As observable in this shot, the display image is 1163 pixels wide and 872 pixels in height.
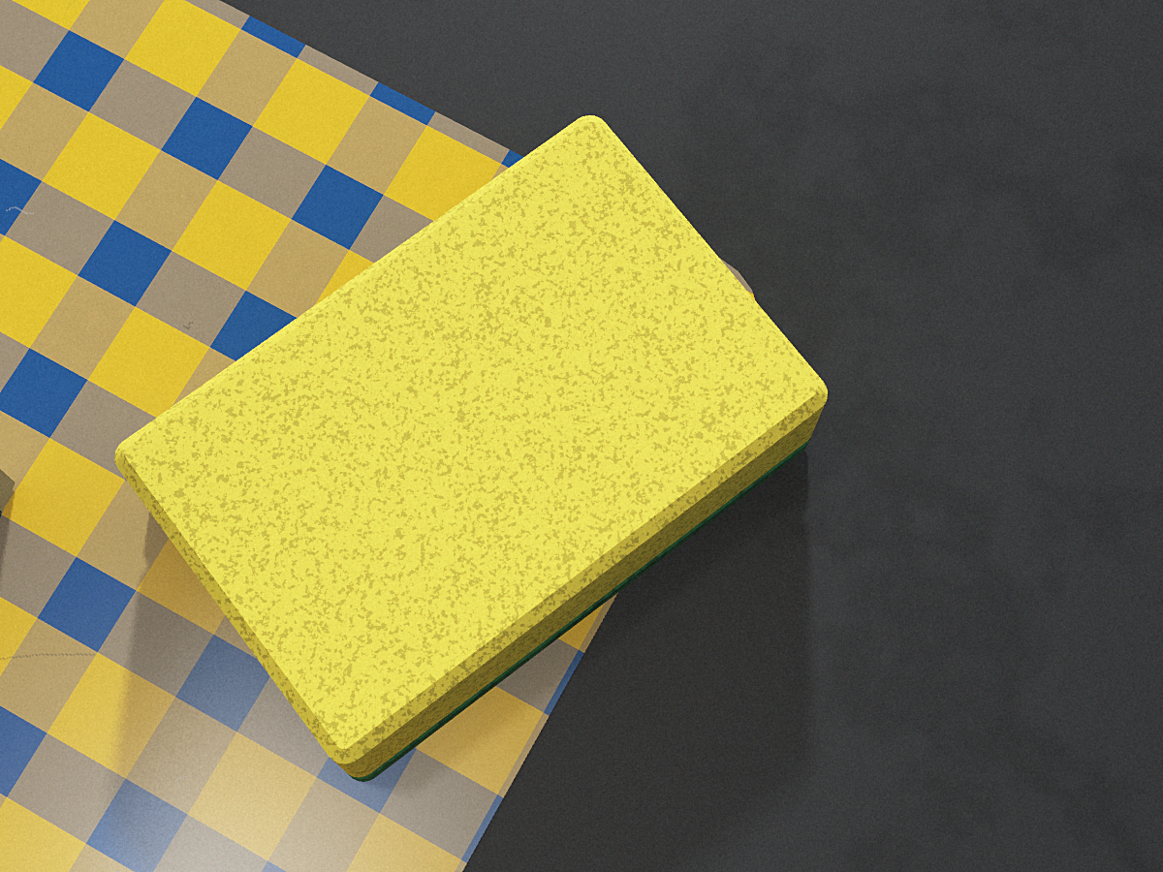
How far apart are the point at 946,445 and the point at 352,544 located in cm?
10.6

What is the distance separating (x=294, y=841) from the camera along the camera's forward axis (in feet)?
1.059

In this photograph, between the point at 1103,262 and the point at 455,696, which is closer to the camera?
the point at 455,696

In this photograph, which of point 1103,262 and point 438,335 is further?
point 1103,262

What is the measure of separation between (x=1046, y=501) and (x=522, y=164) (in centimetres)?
10.7

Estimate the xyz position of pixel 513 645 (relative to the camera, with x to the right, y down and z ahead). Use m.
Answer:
(-0.011, 0.033, 0.307)

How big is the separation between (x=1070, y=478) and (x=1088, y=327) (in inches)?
1.09

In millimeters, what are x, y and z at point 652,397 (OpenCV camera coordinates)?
(11, -6, 312)

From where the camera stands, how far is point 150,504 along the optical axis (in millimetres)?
309

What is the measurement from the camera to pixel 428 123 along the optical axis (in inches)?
14.07

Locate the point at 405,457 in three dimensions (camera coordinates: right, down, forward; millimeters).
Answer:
(-28, 3, 309)

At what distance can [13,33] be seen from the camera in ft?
1.188

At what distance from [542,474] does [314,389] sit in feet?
0.127

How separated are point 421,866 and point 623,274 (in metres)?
0.102

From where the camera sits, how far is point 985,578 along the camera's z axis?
33.6cm

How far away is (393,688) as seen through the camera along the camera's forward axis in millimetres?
300

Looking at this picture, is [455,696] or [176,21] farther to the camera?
[176,21]

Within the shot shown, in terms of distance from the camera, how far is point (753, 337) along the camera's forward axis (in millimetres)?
315

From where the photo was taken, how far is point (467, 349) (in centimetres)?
31.4

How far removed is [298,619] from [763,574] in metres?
0.082

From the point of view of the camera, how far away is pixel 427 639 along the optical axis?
30.2 cm
